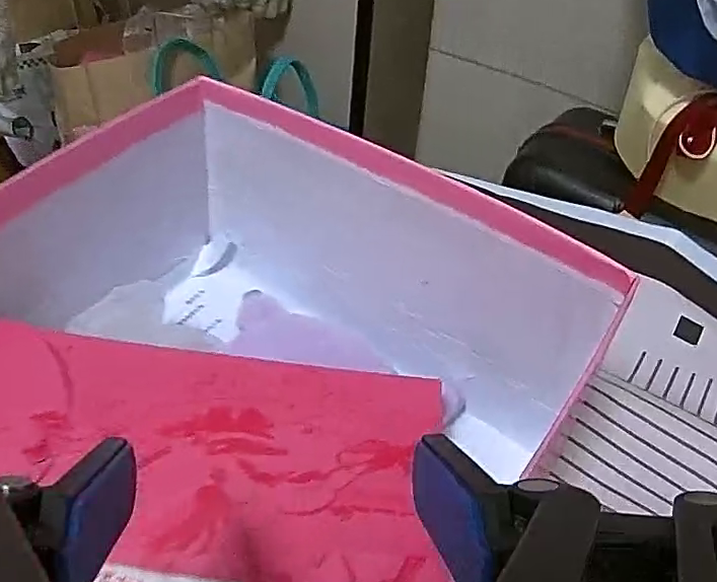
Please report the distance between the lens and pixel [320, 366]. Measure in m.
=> about 0.305 m
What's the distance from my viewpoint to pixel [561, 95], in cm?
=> about 94.1 cm
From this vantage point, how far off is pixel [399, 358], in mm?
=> about 341 mm
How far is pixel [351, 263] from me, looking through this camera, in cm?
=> about 32.6 cm
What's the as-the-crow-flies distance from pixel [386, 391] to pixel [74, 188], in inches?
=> about 5.8 in
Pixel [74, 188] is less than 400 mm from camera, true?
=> yep
